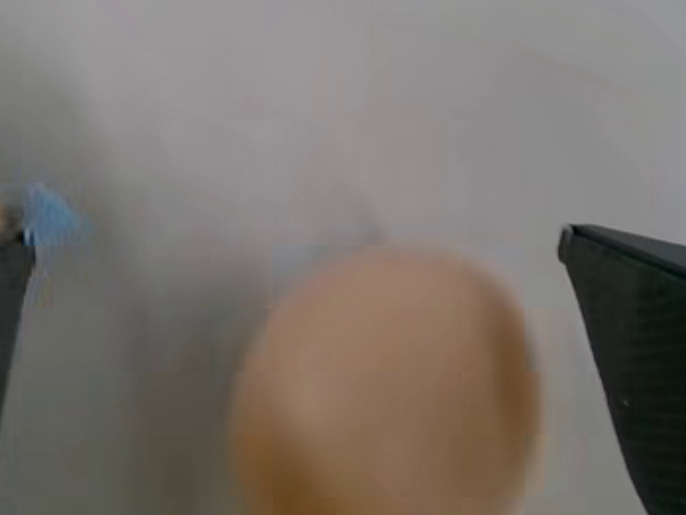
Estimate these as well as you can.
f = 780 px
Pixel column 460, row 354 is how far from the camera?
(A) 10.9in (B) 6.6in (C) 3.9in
(C) 3.9in
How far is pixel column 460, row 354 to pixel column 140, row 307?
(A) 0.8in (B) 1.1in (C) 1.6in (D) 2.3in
(D) 2.3in
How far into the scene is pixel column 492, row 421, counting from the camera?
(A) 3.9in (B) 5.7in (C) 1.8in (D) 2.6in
(A) 3.9in
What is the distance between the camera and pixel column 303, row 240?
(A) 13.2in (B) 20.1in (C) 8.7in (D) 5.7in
(D) 5.7in
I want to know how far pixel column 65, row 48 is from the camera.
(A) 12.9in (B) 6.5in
(B) 6.5in
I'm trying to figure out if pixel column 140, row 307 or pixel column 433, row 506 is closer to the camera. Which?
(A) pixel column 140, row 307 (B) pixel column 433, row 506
(B) pixel column 433, row 506
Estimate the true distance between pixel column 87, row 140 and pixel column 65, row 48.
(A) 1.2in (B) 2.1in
(A) 1.2in
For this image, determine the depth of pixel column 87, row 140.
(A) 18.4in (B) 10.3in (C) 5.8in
(C) 5.8in
